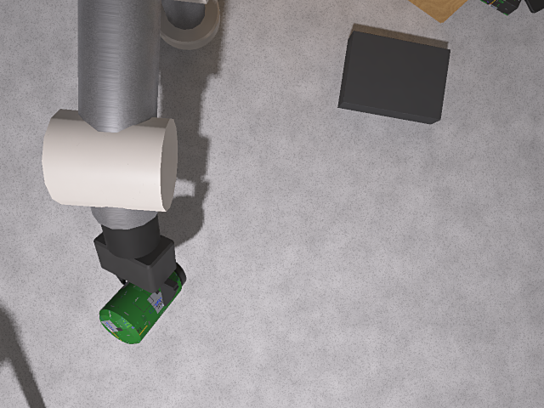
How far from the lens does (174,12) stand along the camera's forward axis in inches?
29.23

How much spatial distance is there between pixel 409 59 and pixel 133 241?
67.7 cm

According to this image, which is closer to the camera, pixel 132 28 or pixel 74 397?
pixel 132 28

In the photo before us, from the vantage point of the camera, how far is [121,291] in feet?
1.971

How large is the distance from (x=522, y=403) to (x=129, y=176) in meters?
0.986

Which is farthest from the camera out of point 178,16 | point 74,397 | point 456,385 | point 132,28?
point 456,385

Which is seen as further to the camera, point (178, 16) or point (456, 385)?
point (456, 385)

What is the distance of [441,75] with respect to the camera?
84.4 centimetres

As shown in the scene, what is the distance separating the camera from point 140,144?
1.314 feet

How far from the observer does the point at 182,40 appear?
808 mm

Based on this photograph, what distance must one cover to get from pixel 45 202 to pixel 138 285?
0.400 metres

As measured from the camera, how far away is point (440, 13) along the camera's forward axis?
34.07 inches

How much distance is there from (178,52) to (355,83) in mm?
381

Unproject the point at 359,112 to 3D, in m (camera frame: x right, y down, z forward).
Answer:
(0.194, -0.201, 0.873)

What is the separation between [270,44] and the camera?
85.9 centimetres

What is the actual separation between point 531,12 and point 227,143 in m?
0.761

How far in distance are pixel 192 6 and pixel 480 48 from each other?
643mm

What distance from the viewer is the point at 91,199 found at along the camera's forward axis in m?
0.419

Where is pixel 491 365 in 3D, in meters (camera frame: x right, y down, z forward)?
(0.493, 0.361, 0.889)

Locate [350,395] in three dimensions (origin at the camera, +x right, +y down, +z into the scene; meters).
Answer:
(0.171, 0.416, 0.860)

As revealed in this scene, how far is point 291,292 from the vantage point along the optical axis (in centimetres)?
85.3

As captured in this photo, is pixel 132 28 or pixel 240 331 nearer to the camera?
pixel 132 28

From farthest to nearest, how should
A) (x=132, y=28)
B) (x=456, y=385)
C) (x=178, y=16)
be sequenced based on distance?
(x=456, y=385) > (x=178, y=16) > (x=132, y=28)
